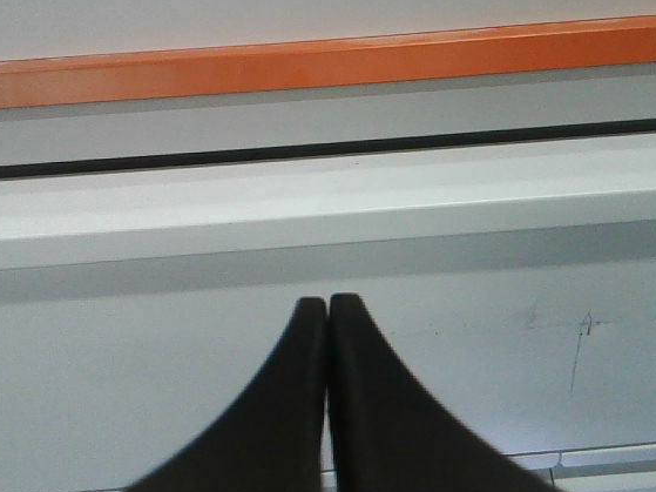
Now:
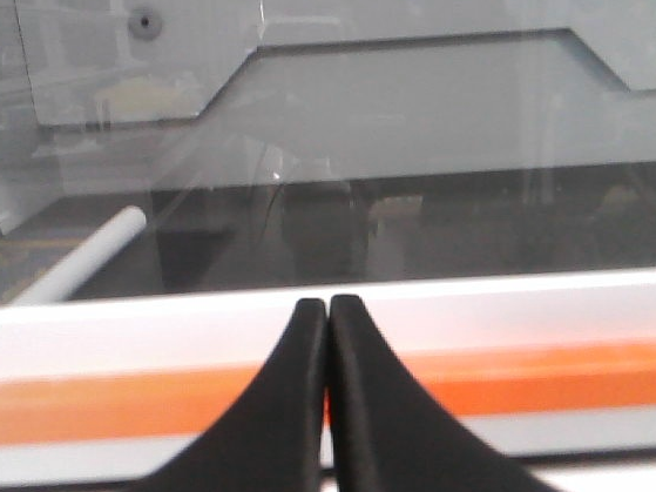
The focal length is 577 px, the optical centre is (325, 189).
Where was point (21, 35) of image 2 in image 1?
out of view
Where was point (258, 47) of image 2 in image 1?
out of view
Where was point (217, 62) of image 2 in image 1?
out of view
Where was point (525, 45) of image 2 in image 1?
out of view
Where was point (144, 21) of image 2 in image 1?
out of view
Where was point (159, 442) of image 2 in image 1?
[172, 115]
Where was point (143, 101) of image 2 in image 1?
out of view
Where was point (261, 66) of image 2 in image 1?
out of view
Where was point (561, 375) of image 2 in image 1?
[512, 39]
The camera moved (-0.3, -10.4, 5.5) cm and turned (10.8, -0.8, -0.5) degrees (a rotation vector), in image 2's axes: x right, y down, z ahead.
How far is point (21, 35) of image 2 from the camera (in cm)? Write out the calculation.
Same point in image 1: out of view, so can't triangulate
Depth ≈ 92.5 cm
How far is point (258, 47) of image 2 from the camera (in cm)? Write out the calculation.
Same point in image 1: out of view, so can't triangulate
Depth ≈ 96.0 cm
